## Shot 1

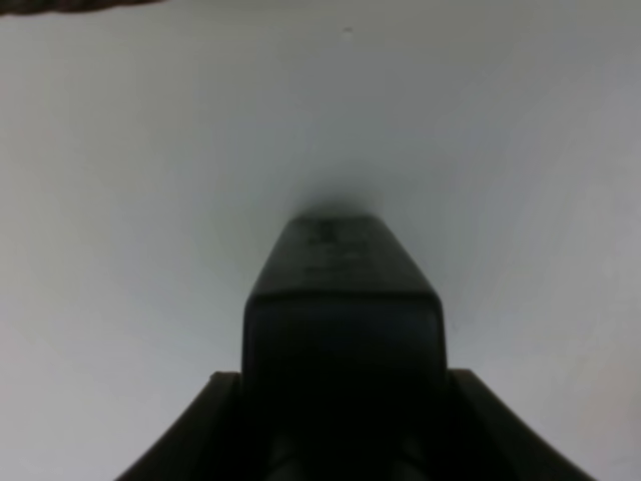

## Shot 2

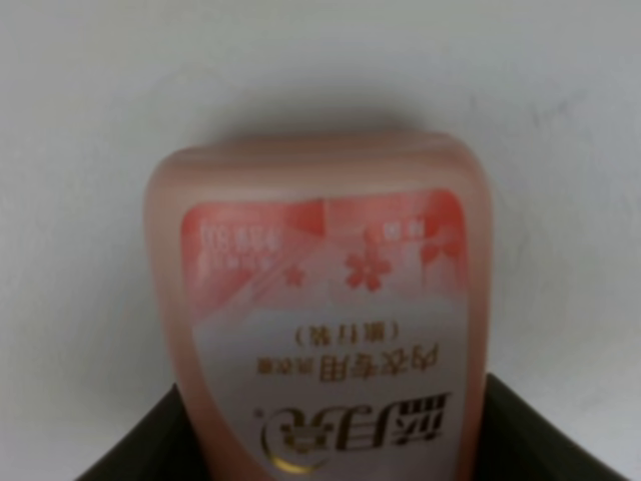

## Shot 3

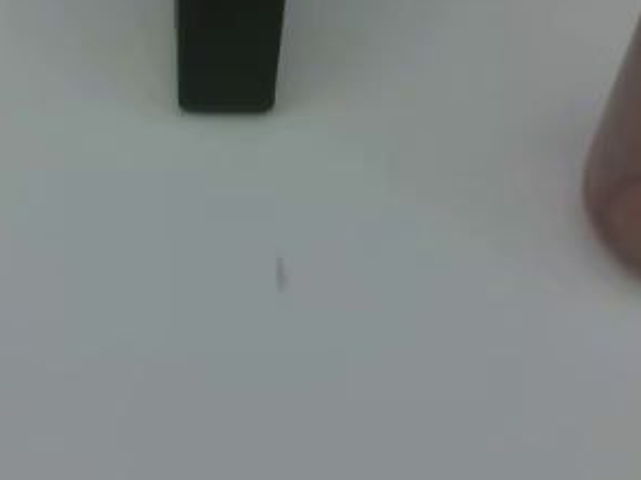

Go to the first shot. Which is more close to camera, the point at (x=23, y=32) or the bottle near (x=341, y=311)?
The bottle near (x=341, y=311)
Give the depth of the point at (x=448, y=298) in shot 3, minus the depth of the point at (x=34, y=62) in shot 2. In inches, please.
12.0in
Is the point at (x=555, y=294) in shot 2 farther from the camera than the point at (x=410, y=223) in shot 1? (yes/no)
No
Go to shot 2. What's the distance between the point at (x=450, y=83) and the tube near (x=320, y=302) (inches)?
Approximately 2.2in
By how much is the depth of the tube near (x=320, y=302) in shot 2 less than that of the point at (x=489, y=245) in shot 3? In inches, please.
13.5in
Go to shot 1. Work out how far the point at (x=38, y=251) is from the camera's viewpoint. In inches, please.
Approximately 8.2in
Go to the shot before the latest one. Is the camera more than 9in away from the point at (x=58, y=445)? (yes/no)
No
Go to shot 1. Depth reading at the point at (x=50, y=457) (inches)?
Approximately 8.7in
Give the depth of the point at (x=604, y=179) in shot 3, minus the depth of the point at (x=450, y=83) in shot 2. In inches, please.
11.6in
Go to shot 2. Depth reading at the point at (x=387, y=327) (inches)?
Approximately 3.4in
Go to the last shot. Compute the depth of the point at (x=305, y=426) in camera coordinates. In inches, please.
Approximately 15.3in
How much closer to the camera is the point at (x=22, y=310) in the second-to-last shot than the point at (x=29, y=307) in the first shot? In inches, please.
3.4in
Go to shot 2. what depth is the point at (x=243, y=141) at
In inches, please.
Approximately 4.6in
